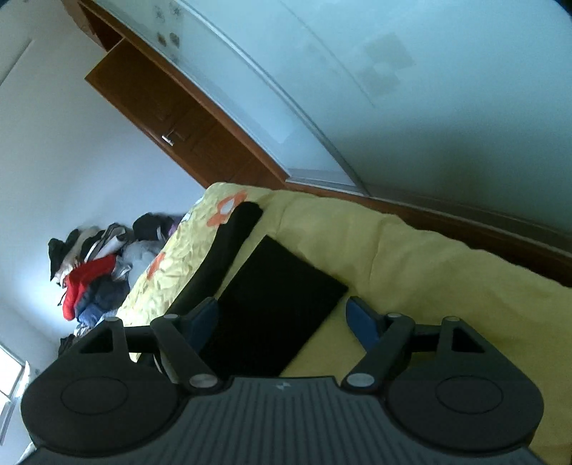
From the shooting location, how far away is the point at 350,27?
0.31 metres

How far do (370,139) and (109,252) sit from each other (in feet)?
7.05

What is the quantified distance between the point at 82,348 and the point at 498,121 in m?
0.44

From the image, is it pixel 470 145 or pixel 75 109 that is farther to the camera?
pixel 75 109

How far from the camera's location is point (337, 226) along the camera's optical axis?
191mm

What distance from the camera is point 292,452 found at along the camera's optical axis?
3.5 cm

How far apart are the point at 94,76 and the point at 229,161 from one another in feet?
5.64

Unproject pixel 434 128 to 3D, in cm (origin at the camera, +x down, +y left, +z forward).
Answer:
(-18.6, -25.3, 37.0)

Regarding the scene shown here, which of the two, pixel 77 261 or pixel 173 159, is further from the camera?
pixel 173 159

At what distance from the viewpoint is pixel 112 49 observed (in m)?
1.69

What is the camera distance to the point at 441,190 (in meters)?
0.49

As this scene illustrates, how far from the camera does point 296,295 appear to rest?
0.565 feet

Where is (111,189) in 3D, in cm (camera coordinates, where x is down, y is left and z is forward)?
(-47.8, 162.5, 210.7)

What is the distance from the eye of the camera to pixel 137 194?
2.22 meters

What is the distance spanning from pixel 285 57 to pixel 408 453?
0.65m

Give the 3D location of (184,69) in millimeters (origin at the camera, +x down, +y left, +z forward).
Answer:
(-880, 515, 1106)

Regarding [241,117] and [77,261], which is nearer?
[241,117]

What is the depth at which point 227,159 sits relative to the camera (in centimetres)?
243.0

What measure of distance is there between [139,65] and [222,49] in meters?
2.01

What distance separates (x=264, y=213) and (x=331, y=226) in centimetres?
12.2

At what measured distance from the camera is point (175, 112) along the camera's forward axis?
84.08 inches

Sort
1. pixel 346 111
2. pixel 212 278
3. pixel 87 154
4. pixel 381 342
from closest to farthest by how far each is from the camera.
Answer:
pixel 381 342 → pixel 212 278 → pixel 346 111 → pixel 87 154

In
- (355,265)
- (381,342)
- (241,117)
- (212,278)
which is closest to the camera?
(381,342)
